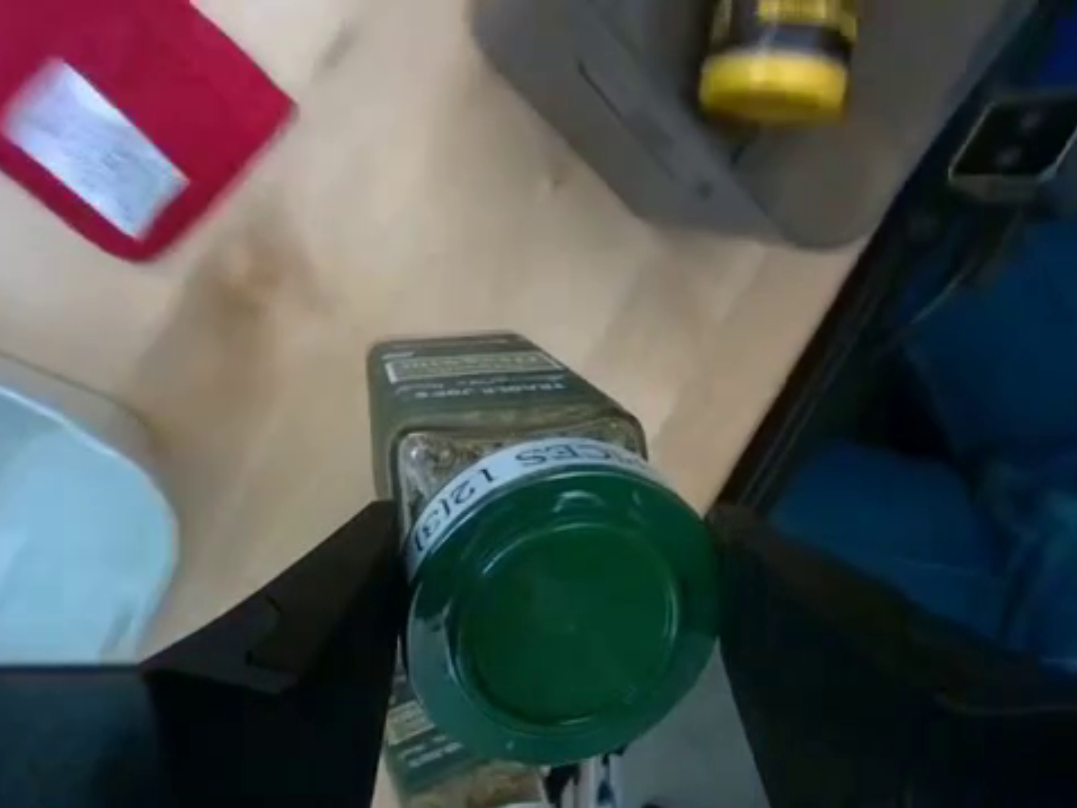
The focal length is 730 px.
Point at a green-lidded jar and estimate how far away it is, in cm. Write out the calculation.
Location: (554, 599)
Opposite edges: (405, 565), (712, 548)
Apparent size = sqrt((712 - 405)^2 + (565 - 548)^2) = 307 px
Actual size ≈ 4.0 cm
Distance from the camera = focal length * actual size / apparent size = 730 * 4.0 / 307 = 9.5 cm
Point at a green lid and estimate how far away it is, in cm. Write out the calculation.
Location: (443, 644)
Opposite edges: (444, 730), (677, 497)
Apparent size = sqrt((677 - 444)^2 + (730 - 497)^2) = 330 px
Actual size ≈ 4.2 cm
Distance from the camera = focal length * actual size / apparent size = 730 * 4.2 / 330 = 9.3 cm
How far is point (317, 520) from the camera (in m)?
0.275
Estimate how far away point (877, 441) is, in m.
0.716
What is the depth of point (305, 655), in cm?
6.4
